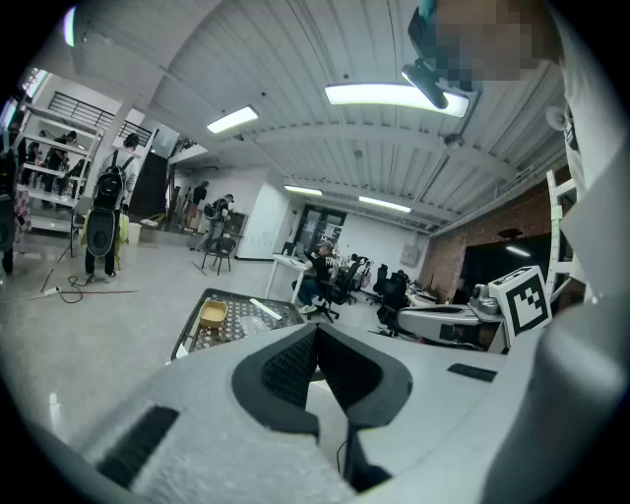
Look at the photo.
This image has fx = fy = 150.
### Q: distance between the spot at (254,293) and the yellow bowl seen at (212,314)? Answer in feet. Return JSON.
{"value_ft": 6.2}

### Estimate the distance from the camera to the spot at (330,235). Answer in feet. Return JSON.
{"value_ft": 16.1}

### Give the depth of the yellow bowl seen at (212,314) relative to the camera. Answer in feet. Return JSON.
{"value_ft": 2.0}

